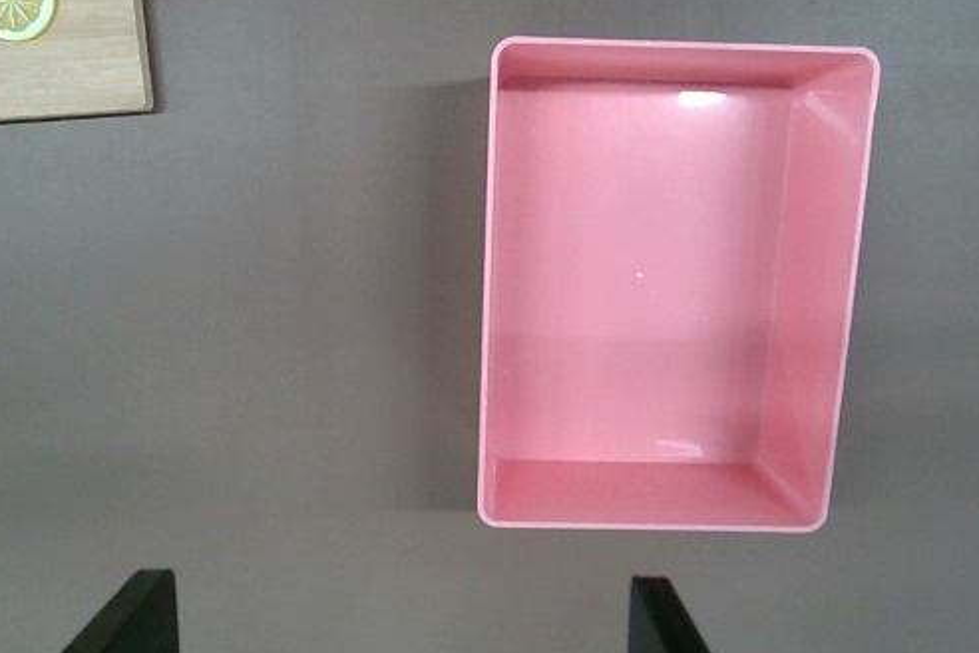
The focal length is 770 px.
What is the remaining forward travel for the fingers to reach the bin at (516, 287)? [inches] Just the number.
17.2

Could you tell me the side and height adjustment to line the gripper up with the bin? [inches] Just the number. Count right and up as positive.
+2.3, +1.0

